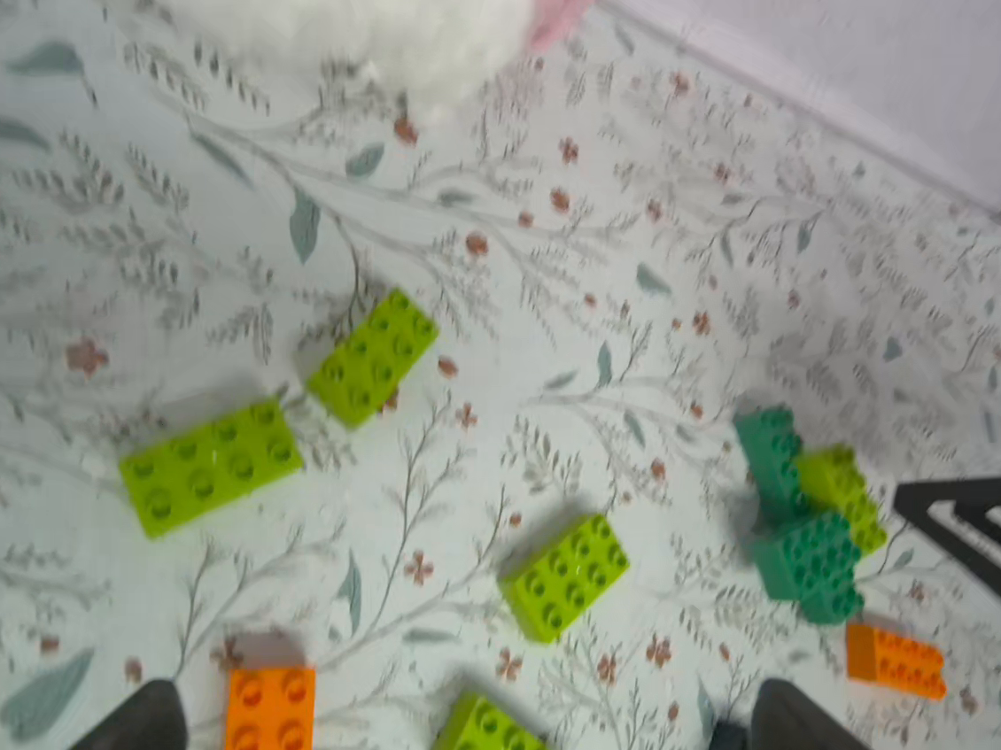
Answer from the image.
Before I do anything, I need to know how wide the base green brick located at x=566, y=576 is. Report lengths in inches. 1.3 in
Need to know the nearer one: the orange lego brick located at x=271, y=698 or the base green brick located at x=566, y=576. the orange lego brick
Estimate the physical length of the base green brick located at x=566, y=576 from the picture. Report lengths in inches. 2.6 in
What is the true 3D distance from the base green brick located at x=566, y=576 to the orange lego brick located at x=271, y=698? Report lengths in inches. 5.5 in
